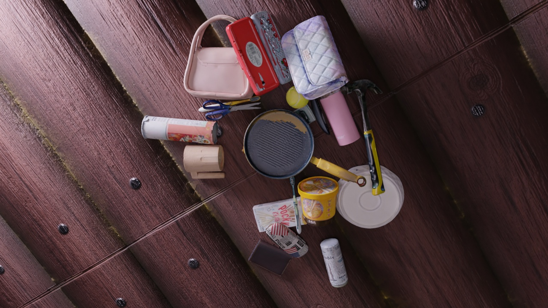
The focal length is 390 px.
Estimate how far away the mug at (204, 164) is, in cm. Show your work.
Opposite edges: (183, 161), (224, 161)
Actual size ≈ 12.5 cm
Size in the image = 224 - 183 = 41 px
Depth = focal length × actual size / size in the image = 390 × 12.5 / 41 = 118.9 cm
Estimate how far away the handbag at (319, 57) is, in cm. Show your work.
Opposite edges: (299, 23), (326, 94)
Actual size ≈ 20.0 cm
Size in the image = √((326 - 299)² + (94 - 23)²) = 76 px
Depth = focal length × actual size / size in the image = 390 × 20.0 / 76 = 102.6 cm
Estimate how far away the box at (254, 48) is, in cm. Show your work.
Opposite edges: (245, 16), (275, 88)
Actual size ≈ 20.7 cm
Size in the image = √((275 - 245)² + (88 - 16)²) = 78 px
Depth = focal length × actual size / size in the image = 390 × 20.7 / 78 = 103.5 cm
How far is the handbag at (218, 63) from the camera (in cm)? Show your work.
Opposite edges: (219, 14), (219, 100)
Actual size ≈ 23.8 cm
Size in the image = 100 - 14 = 86 px
Depth = focal length × actual size / size in the image = 390 × 23.8 / 86 = 107.9 cm
